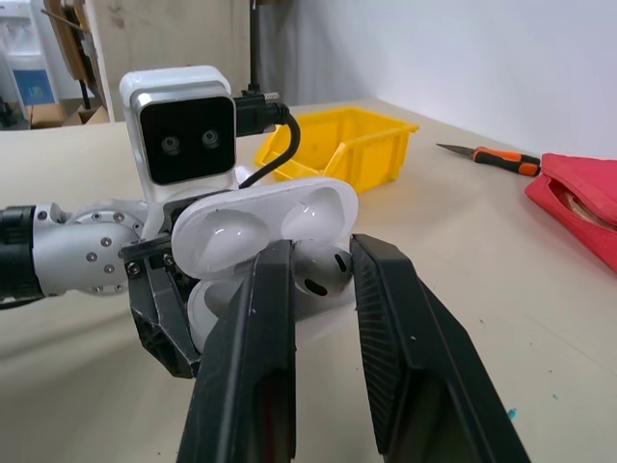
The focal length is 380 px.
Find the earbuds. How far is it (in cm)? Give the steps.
Position in the image: (322, 276)
Opposite edges: (320, 295), (324, 244)
Size in the image = √((324 - 320)² + (295 - 244)²) = 51 px
True size ≈ 1.3 cm
Distance from the camera = focal length × true size / size in the image = 380 × 1.3 / 51 = 9.7 cm
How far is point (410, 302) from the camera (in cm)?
6.7
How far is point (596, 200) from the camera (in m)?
0.394
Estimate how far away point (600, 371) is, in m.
0.264
